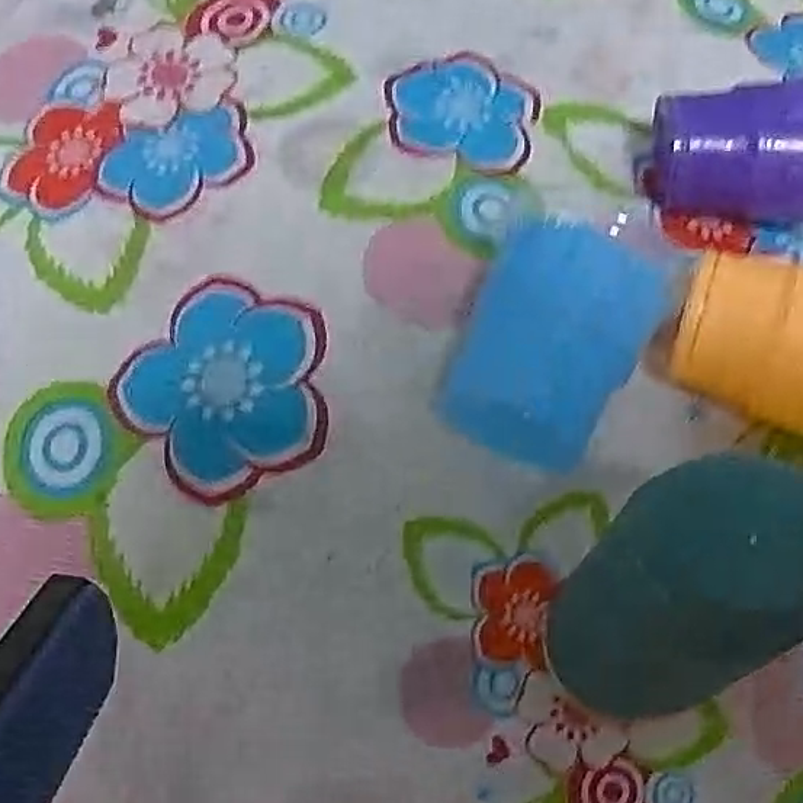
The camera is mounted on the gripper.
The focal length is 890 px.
Input: Which way must the purple cup at pixel (x=748, y=151) move to reach the blue cup at pixel (x=571, y=308), left or right?
Options: left | right
Output: left
Input: In the photo, is the blue cup at pixel (x=571, y=308) right or left of the orange cup at pixel (x=773, y=340)?
Options: right | left
Output: left
Input: With fingers that open to 31 millimeters, is the blue cup at pixel (x=571, y=308) too wide for the gripper to close around it?
Options: Yes | No
Output: Yes
Input: Taking the blue cup at pixel (x=571, y=308) as the starting point, is the purple cup at pixel (x=748, y=151) up or down in the frame?
Options: up | down
Output: up
